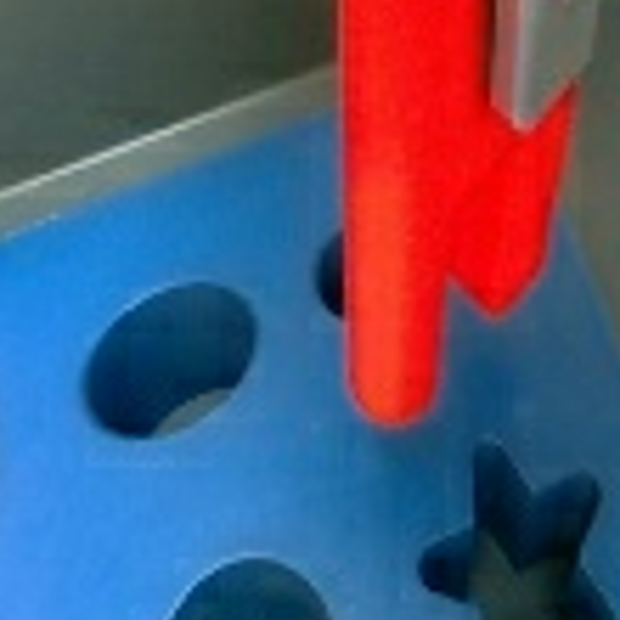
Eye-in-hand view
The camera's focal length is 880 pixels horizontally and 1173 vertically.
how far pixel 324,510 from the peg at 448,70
roughly 109mm

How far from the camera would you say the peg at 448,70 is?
roughly 128mm

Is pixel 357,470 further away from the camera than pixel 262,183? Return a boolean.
false

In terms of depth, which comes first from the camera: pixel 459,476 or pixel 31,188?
pixel 459,476

